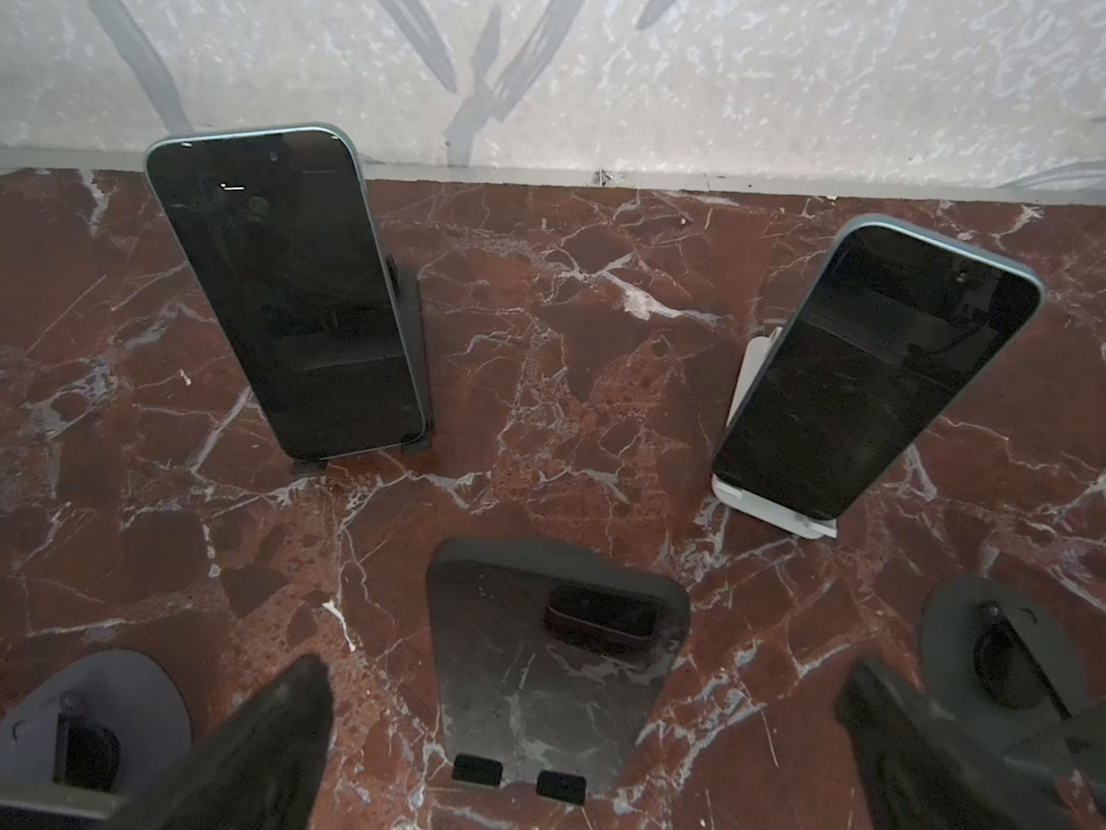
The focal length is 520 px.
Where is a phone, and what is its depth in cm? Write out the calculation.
Location: (861, 381)
Edge pixels: (788, 324), (939, 412)
Size in the image = √((939 − 788)² + (412 − 324)²) = 175 px
Actual size ≈ 7.2 cm
Distance from the camera = focal length × actual size ÷ size in the image = 520 × 7.2 ÷ 175 = 21.4 cm
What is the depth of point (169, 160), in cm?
18.3
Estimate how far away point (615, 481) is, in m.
0.294
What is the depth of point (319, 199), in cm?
20.1
